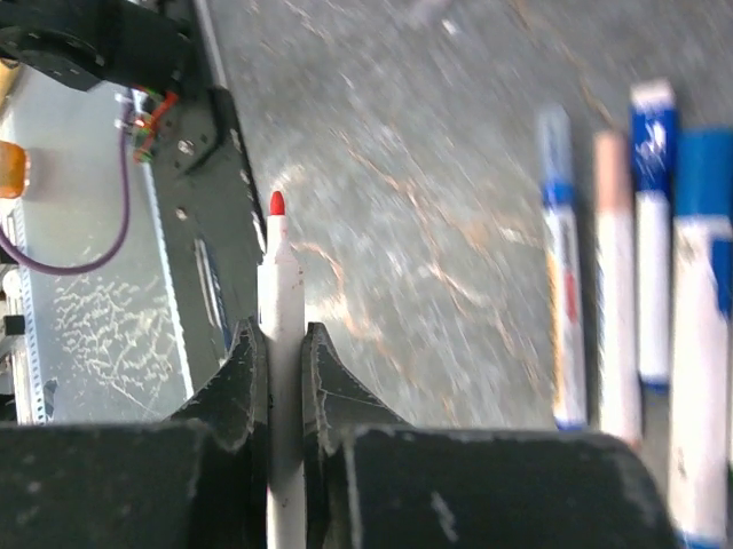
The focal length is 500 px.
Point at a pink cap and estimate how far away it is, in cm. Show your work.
Pixel: (613, 180)
Edge pixels: (613, 132), (613, 211)
Apparent size = 211 - 132 = 79 px
True size ~ 3.0 cm
Distance from the camera = focal length * true size / apparent size = 500 * 3.0 / 79 = 19.0 cm
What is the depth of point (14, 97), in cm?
75.1
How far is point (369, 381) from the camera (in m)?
0.278
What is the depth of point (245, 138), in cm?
36.0
